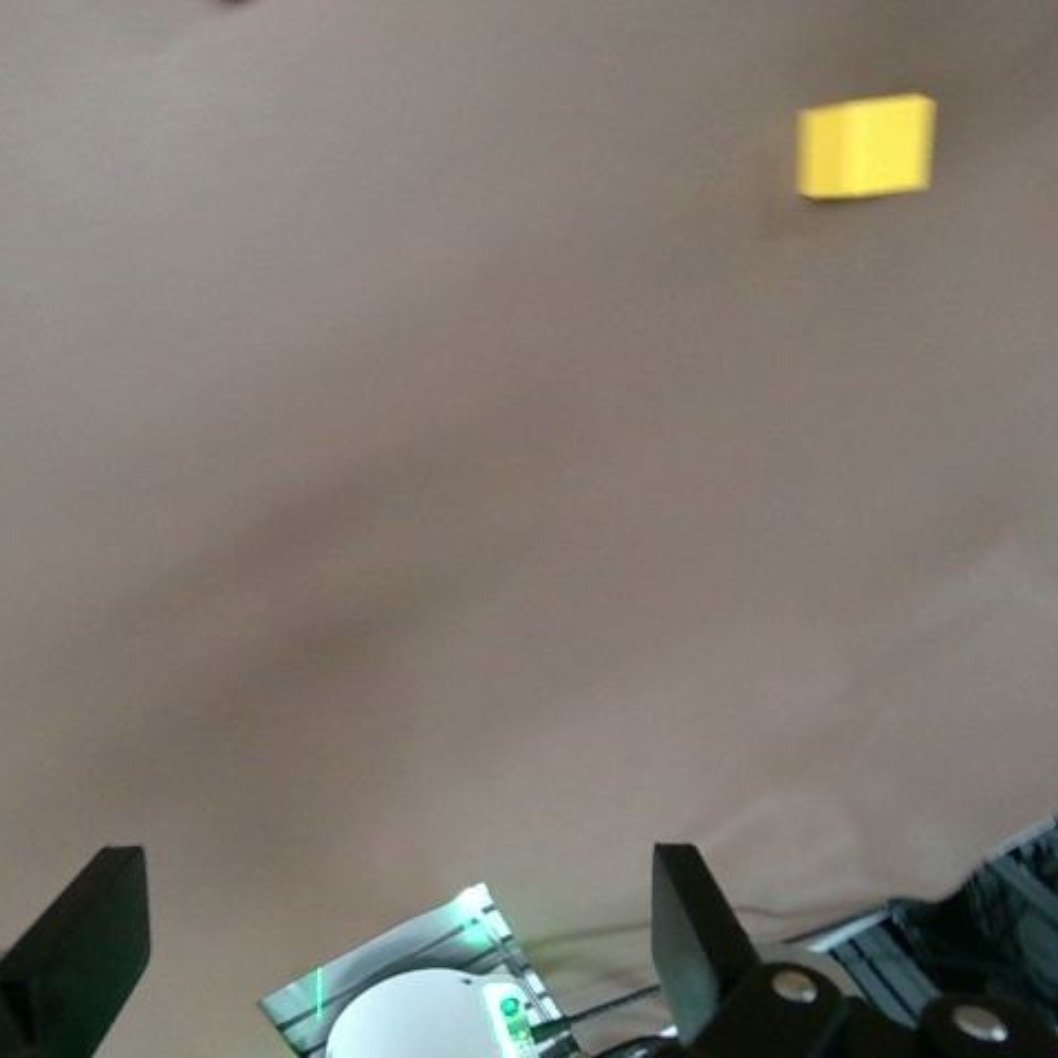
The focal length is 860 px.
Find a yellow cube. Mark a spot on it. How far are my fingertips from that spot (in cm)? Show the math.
Where the fingertips would meet: pixel (403, 861), depth: about 16.4 cm
Yellow cube: pixel (862, 148), depth: about 49.5 cm
Forward = object depth - fingertip depth = 49.5 - 16.4 = 33.1 cm
Right of the fingertips: about 24.8 cm
Down from the fingertips: about -29.0 cm
Total distance = sqrt(forward^2 + right^2 + down^2) = sqrt(33.1^2 + 24.8^2 + (-29.0)^2) = 50.5 cm
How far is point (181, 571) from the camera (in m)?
0.524
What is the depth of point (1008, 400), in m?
0.627
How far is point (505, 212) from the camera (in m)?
0.498
